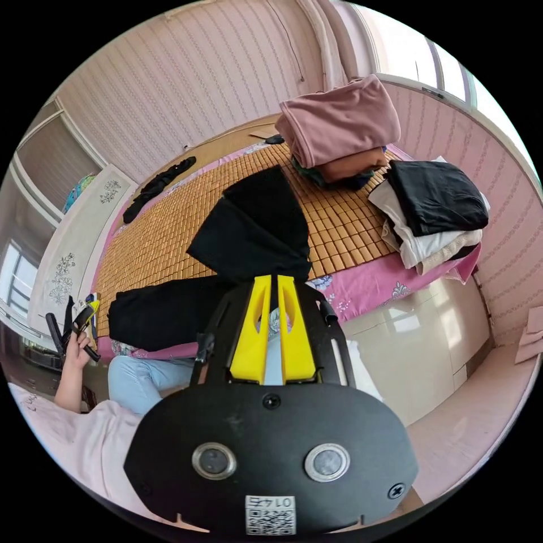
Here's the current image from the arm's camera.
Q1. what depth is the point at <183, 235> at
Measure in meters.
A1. 0.540 meters

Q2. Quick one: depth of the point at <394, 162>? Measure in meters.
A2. 0.267 meters

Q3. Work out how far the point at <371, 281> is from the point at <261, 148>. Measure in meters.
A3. 0.861 meters

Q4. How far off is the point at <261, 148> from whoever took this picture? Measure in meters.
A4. 0.700 meters

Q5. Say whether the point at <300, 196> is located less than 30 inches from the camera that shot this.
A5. yes

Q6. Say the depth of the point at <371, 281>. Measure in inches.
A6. 11.8 inches

